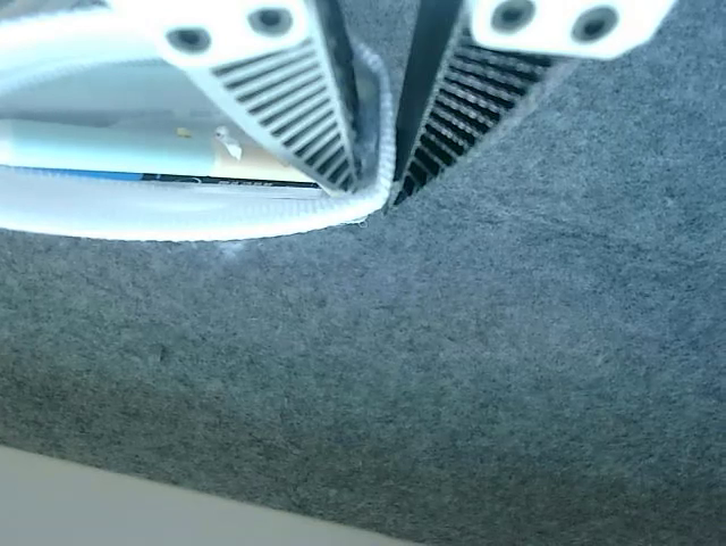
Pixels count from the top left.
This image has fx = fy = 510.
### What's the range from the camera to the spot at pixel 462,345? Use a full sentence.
The camera sees the spot at pixel 462,345 at a depth of 12.1 inches.

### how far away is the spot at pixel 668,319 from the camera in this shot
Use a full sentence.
Along the camera's viewing axis, the spot at pixel 668,319 is 11.3 inches out.

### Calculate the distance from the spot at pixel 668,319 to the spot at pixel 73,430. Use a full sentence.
The Euclidean distance from the spot at pixel 668,319 to the spot at pixel 73,430 measures 15.5 inches.

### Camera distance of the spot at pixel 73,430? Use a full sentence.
Judging by eye, the spot at pixel 73,430 is 14.4 inches from the camera.

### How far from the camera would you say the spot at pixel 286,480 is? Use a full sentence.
In this image, the depth of the spot at pixel 286,480 is roughly 14.3 inches.

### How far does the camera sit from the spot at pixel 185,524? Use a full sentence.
From the viewpoint of this photo, the spot at pixel 185,524 is 15.3 inches away.

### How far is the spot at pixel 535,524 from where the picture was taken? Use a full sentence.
From the lens, the spot at pixel 535,524 is about 13.8 inches away.

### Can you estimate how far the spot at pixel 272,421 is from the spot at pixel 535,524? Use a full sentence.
The spot at pixel 272,421 lies at a distance from the spot at pixel 535,524 of about 7.6 inches.

